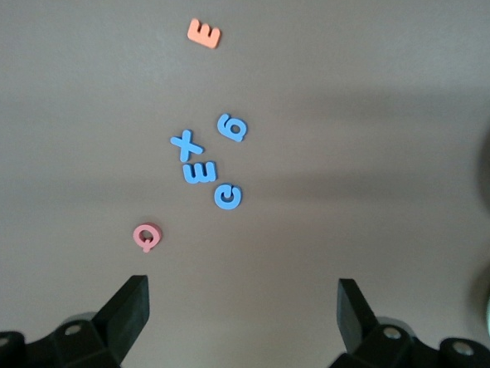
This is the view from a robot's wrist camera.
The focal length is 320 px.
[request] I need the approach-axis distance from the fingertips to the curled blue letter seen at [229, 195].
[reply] 22.5 cm
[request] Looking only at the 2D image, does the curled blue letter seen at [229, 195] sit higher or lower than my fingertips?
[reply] higher
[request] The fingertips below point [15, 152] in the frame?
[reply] yes
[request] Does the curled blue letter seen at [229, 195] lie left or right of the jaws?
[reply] left
